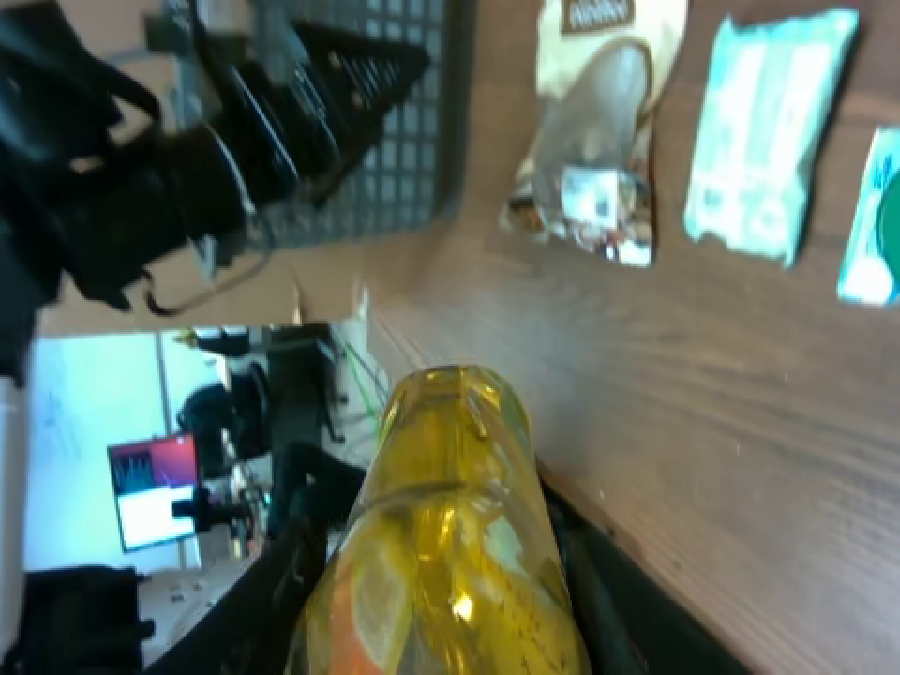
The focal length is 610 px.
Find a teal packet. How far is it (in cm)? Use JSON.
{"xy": [779, 59], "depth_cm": 32.2}
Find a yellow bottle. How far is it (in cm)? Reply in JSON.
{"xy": [441, 597], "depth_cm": 8.3}
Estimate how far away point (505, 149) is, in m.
0.605
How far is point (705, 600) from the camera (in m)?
0.433
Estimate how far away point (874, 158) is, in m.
0.262
